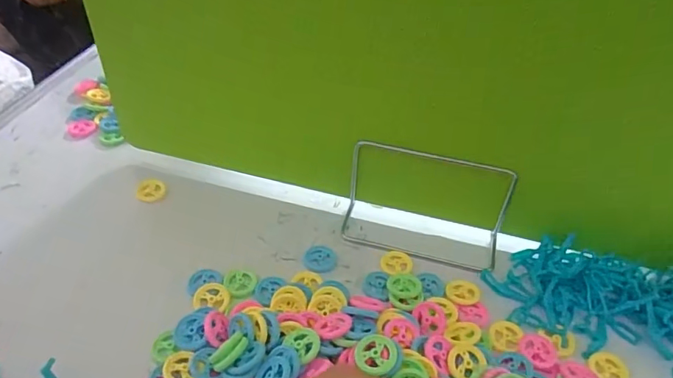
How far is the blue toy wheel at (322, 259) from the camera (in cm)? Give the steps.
Edges: (302, 259), (337, 259)
True size: about 3.2 cm
Size in pixels = 337 - 302 = 35 px
Focal length: about 500 px
Distance from the camera = focal length * true size / size in pixels = 500 * 3.2 / 35 = 45.7 cm
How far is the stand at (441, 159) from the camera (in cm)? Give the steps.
Edges: (350, 189), (503, 222)
True size: about 14.6 cm
Size in pixels = sqrt((503 - 350)^2 + (222 - 189)^2) = 157 px
Distance from the camera = focal length * true size / size in pixels = 500 * 14.6 / 157 = 46.5 cm
